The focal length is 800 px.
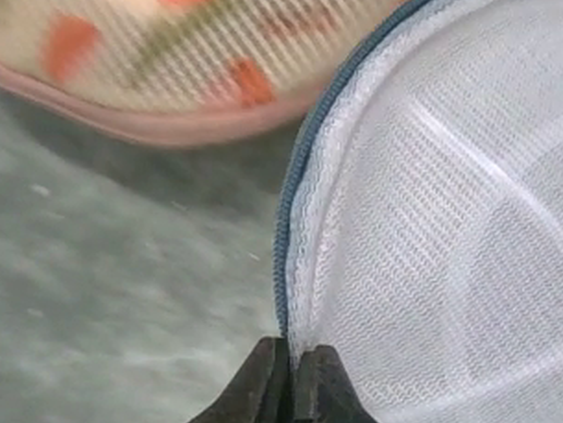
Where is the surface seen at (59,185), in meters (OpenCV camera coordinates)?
(-0.079, -0.009, 0.294)

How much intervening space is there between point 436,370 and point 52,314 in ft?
0.579

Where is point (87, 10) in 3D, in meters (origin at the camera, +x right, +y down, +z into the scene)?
(-0.056, -0.058, 0.241)

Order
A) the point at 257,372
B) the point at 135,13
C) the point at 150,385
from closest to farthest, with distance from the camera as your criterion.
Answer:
1. the point at 257,372
2. the point at 135,13
3. the point at 150,385

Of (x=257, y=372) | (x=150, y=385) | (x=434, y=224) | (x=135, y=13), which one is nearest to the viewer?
(x=257, y=372)

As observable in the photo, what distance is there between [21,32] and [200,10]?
0.056m

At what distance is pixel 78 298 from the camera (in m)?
0.291

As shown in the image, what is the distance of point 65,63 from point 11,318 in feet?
0.346

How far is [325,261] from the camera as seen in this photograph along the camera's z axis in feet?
0.506

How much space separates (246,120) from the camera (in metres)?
0.234

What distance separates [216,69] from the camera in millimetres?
232

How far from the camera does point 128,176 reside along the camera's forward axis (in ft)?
0.944

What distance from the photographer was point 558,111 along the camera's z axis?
166 millimetres

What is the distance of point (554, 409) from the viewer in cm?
16.2

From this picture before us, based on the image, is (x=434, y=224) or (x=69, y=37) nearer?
(x=434, y=224)

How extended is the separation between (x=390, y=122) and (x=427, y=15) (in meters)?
0.023

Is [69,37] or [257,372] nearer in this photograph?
[257,372]

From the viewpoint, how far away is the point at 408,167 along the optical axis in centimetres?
16.0

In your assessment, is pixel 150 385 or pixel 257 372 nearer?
pixel 257 372

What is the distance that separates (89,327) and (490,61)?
0.182 meters

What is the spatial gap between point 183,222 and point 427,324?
0.460ft

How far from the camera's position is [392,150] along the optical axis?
0.160 meters

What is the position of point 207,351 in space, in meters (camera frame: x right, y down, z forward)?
(-0.025, 0.049, 0.278)
